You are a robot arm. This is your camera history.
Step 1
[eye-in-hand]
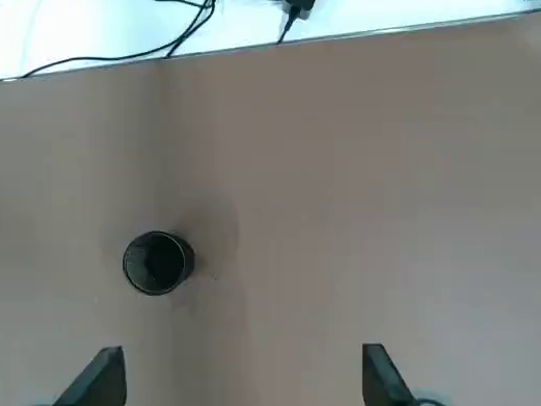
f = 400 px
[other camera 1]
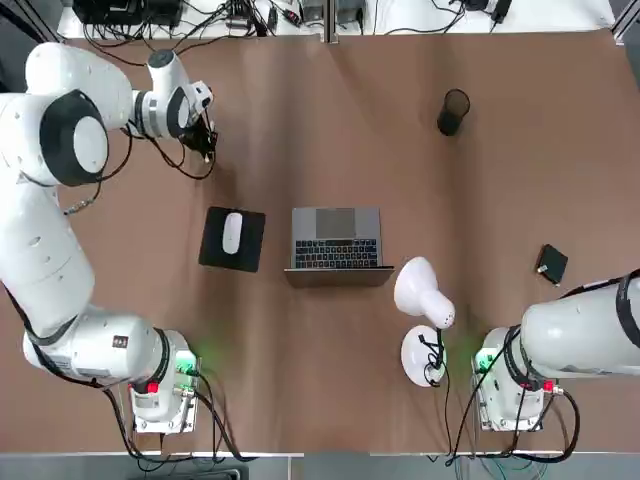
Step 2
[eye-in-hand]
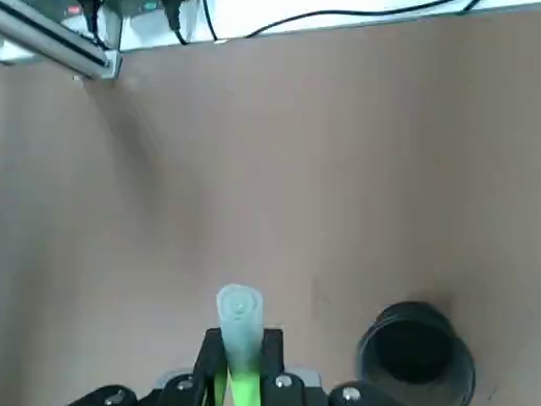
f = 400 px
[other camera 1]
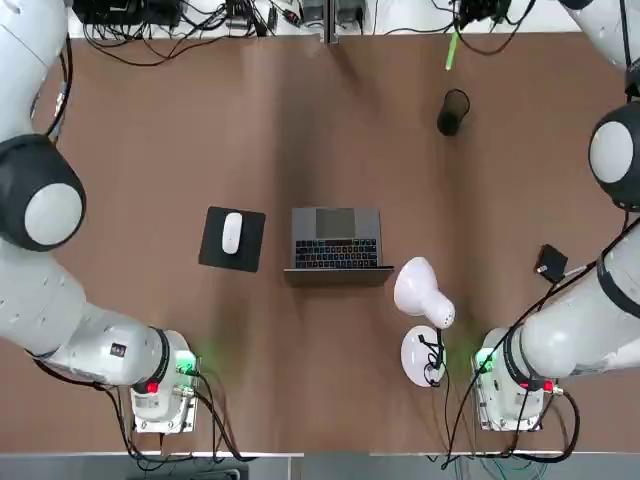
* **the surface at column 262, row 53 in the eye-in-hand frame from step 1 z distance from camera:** 69.8 cm
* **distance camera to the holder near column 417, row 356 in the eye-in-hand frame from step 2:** 39.0 cm
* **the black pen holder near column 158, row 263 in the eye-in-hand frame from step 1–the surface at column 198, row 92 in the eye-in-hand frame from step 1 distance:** 29.4 cm
